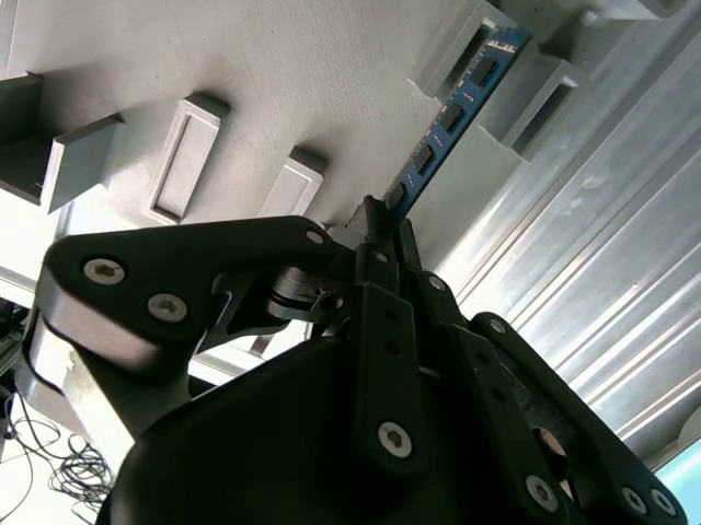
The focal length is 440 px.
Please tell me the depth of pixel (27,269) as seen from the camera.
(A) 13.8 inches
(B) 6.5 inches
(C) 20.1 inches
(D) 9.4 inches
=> D
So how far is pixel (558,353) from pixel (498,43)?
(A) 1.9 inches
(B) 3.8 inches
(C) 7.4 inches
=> C
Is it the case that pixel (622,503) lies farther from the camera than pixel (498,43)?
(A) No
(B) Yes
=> A
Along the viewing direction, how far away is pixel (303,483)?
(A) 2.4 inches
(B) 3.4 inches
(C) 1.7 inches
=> A
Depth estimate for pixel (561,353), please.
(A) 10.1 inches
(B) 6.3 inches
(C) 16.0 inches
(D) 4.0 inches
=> A
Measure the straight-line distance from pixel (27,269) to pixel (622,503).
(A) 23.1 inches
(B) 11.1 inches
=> B
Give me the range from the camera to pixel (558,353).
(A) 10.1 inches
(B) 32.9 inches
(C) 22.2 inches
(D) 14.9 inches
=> A
